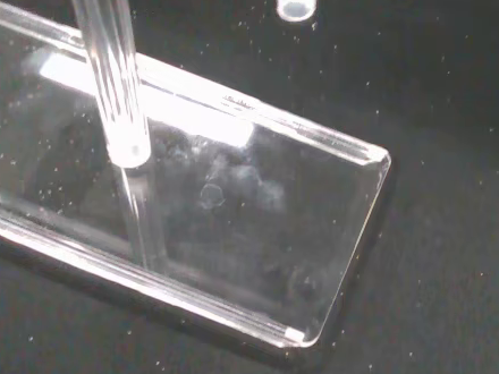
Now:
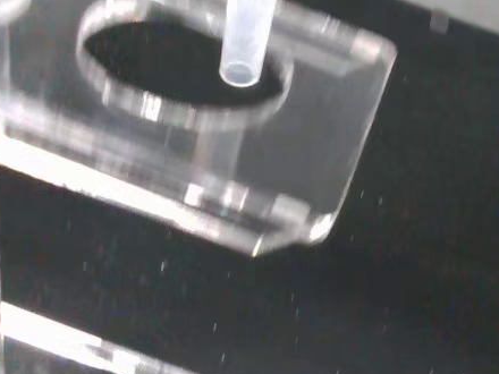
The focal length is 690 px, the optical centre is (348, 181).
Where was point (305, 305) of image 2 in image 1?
[432, 67]
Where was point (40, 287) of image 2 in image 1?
[172, 41]
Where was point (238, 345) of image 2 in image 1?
[365, 102]
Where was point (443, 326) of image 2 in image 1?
out of view
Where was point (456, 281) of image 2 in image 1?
out of view
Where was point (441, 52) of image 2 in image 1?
out of view
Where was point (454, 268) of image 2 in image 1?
out of view
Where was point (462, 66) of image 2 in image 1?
out of view
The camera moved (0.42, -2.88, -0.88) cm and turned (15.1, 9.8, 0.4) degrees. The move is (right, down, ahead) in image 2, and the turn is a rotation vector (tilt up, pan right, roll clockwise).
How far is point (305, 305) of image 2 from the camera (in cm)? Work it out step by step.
Same point in image 1: (432, 67)
Lens distortion: small
Corrected for the turn = (432, 67) rotated by (-15.1, -9.8, -0.4) degrees = (313, 251)
Parallax in y = 251 − 305 = -54 px
Pixels from centre = 251 − 181 = 70 px
Depth = (focal length × move down − pixels from centre × move ahead) ÷ parallax = (690 × (-2.88) − 70 × (-0.88)) ÷ (-54) = (-1987.2 − (-61.6)) ÷ (-54) = -1925.6 ÷ (-54) = 35.7 cm
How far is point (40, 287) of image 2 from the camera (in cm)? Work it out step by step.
Same point in image 1: (172, 41)
Lens distortion: small
Corrected for the turn = (172, 41) rotated by (-15.1, -9.8, -0.4) degrees = (43, 224)
Parallax in y = 224 − 287 = -63 px
Pixels from centre = 224 − 181 = 43 px
Depth = (focal length × move down − pixels from centre × move ahead) ÷ parallax = (690 × (-2.88) − 43 × (-0.88)) ÷ (-63) = (-1987.2 − (-37.84)) ÷ (-63) = -1949.36 ÷ (-63) = 30.9 cm
